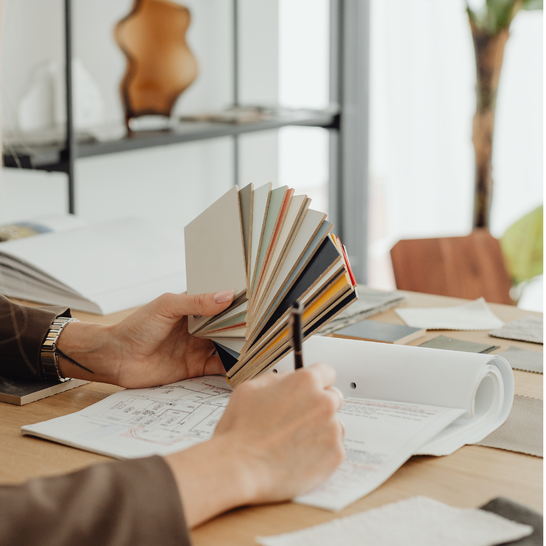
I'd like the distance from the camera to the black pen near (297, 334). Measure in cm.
83.0cm

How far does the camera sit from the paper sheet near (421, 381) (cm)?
96.2cm

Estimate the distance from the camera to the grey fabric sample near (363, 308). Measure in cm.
130.4cm

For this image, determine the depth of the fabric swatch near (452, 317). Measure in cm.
128.9cm

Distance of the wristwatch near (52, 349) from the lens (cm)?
106.1cm

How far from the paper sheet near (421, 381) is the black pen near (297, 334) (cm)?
18.5cm

